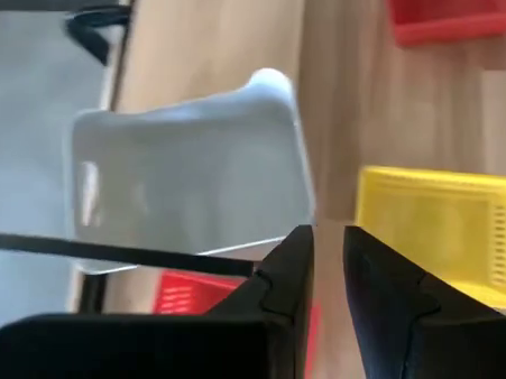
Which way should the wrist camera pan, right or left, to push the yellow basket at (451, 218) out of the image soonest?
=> left
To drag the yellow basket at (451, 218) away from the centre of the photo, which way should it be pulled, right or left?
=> right
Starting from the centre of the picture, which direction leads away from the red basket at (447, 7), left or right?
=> left
